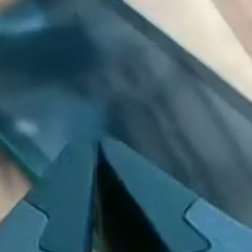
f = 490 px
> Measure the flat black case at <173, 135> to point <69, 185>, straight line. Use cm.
16.2 centimetres
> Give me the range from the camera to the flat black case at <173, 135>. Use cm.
23.9 centimetres
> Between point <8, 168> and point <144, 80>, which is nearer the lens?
point <8, 168>
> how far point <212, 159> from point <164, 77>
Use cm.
4.8 centimetres
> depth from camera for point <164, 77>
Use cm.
25.5 centimetres
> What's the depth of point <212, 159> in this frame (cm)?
23.8 centimetres
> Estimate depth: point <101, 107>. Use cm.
23.6 centimetres
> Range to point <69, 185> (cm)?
8.0 centimetres
